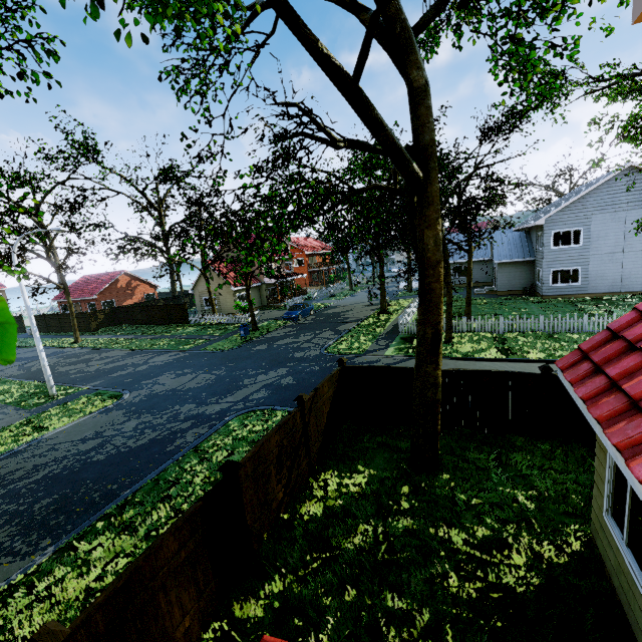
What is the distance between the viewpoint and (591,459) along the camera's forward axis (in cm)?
787

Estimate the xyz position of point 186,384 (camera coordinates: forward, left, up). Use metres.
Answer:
(16.92, 7.11, -3.36)

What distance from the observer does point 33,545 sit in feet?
24.4

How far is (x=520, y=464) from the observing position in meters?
7.78

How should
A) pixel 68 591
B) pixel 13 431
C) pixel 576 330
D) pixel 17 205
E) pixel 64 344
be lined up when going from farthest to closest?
pixel 17 205 → pixel 64 344 → pixel 576 330 → pixel 13 431 → pixel 68 591

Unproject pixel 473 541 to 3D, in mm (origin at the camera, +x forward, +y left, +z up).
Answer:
(5875, -2800, -4030)

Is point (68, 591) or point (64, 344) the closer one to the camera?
point (68, 591)

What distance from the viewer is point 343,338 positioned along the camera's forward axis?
881 inches

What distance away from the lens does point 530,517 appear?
20.5ft

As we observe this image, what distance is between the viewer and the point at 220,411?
13.3m

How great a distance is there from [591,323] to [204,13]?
21080 mm

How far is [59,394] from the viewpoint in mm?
17234

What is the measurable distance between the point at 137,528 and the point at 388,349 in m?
14.5

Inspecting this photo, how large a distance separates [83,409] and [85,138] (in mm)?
31980

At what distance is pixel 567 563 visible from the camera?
532 cm

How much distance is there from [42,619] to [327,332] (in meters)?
20.6

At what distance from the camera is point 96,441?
39.1 ft

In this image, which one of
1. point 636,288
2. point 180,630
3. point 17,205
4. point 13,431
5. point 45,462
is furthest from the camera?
point 17,205

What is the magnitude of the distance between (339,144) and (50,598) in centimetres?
1062

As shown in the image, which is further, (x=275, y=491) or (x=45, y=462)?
(x=45, y=462)

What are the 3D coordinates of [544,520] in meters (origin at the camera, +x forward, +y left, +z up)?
(6.14, -4.27, -3.81)

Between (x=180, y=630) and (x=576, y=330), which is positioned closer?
(x=180, y=630)

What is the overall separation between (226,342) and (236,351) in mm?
3264
